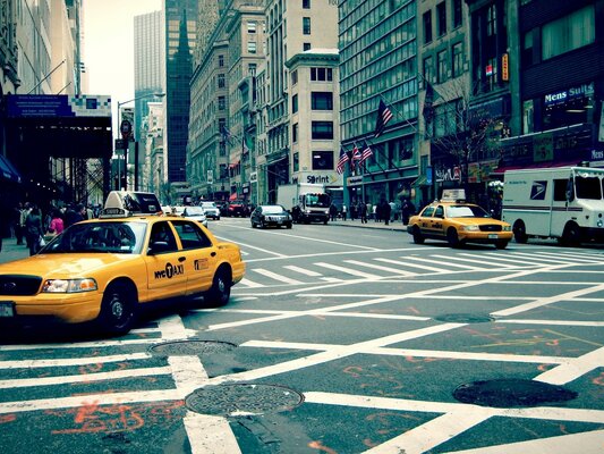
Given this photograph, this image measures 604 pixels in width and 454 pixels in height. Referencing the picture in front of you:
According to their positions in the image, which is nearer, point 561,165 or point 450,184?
point 561,165

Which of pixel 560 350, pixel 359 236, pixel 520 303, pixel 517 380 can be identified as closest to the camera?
pixel 517 380

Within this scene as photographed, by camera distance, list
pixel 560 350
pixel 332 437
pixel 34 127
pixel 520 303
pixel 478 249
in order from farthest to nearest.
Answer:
pixel 34 127 → pixel 478 249 → pixel 520 303 → pixel 560 350 → pixel 332 437

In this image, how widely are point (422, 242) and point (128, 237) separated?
727 inches

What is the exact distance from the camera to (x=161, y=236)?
10.4 meters

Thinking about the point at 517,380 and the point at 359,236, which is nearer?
the point at 517,380

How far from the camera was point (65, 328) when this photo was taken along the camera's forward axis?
828cm

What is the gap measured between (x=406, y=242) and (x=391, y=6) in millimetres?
38116

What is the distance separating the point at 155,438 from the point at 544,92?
120 feet

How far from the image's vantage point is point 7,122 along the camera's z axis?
38014 mm

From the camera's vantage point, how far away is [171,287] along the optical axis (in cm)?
1005

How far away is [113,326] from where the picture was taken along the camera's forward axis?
8.81 m

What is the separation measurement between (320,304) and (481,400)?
5846 millimetres

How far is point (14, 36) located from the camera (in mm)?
39795

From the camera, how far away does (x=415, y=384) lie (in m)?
6.25

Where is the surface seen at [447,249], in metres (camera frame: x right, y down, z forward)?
(5.08, 0.77, 23.86)

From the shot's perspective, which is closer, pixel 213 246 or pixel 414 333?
pixel 414 333

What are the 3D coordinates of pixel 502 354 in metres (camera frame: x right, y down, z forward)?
(2.18, 1.39, 7.41)

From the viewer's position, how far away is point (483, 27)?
44.4 meters

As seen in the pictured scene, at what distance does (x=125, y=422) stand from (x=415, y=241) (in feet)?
74.2

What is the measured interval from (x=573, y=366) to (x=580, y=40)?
31676 mm

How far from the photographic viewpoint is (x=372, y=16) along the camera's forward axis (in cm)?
6506

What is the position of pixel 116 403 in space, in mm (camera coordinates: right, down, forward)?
(-1571, 1489, 5763)
